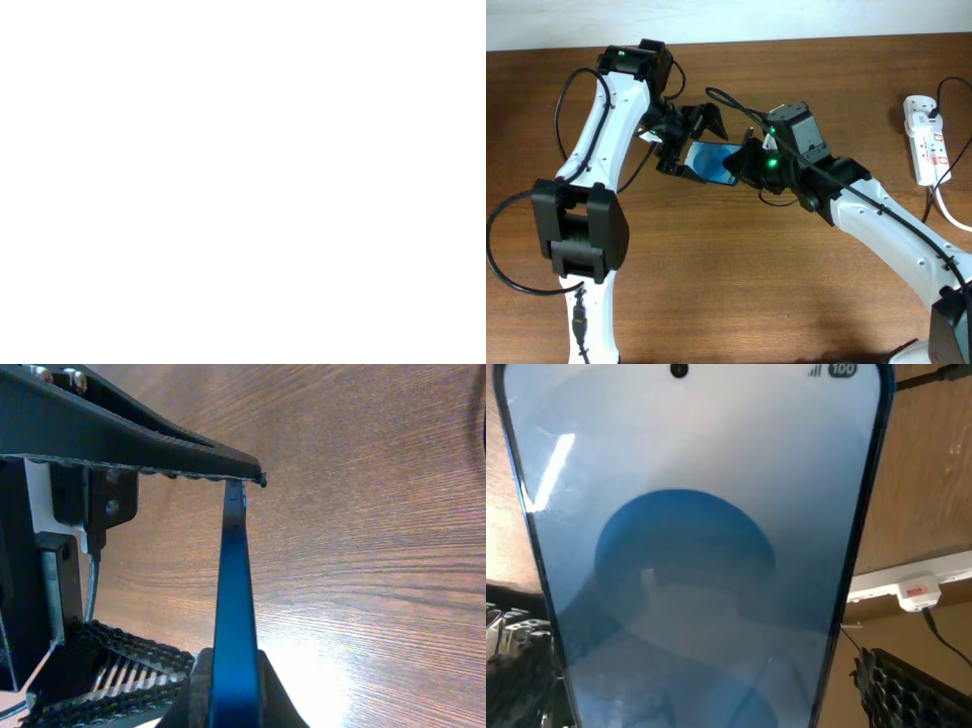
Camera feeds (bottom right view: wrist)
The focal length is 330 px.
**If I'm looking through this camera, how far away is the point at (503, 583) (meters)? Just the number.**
0.376

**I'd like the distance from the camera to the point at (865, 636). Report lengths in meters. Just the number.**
0.830

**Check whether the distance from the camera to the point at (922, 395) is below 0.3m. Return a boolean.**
true

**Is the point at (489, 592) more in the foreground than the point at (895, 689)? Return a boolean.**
false

